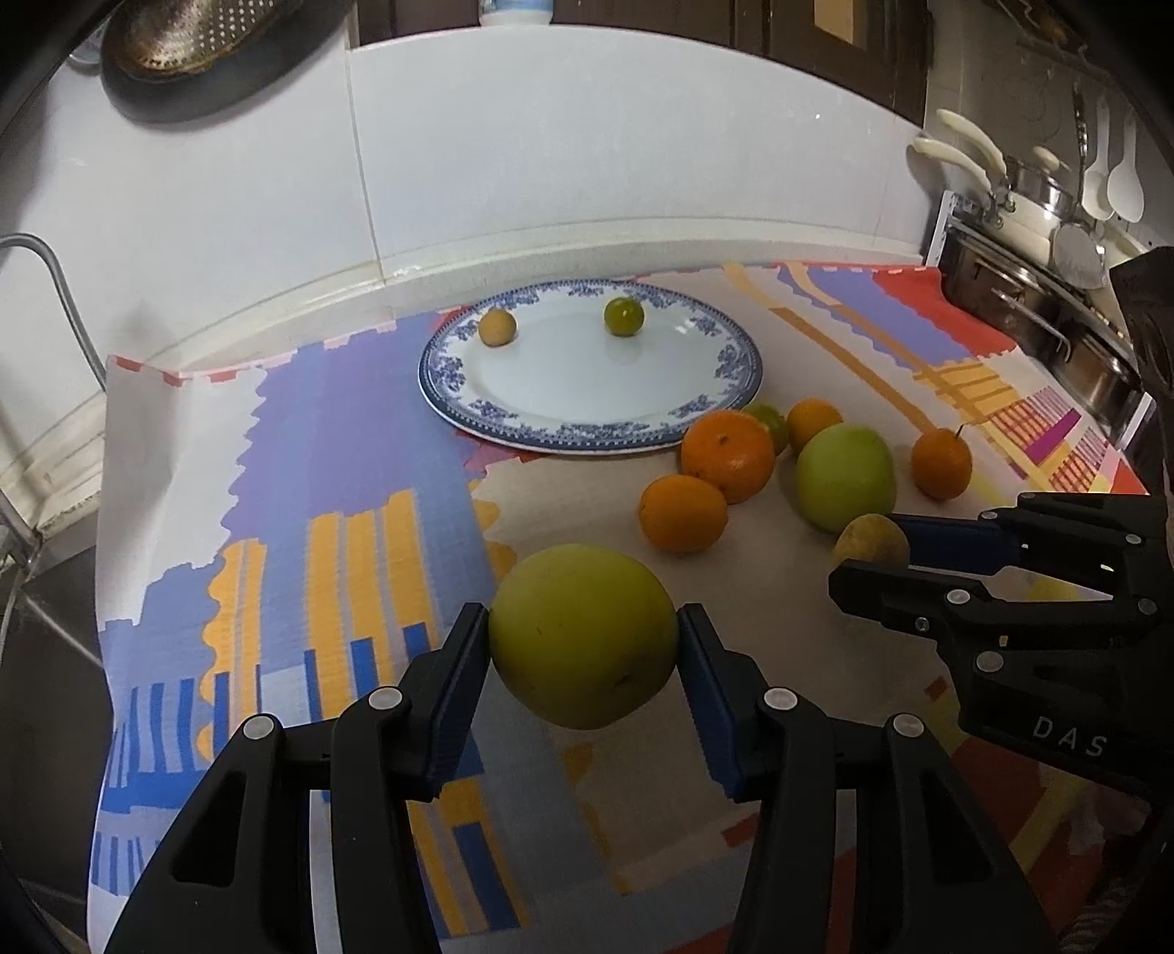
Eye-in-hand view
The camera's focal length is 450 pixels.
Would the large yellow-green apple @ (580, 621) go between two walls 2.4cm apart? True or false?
False.
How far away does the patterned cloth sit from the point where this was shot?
Roughly 19.3cm.
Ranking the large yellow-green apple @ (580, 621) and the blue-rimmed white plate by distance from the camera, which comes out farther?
the blue-rimmed white plate
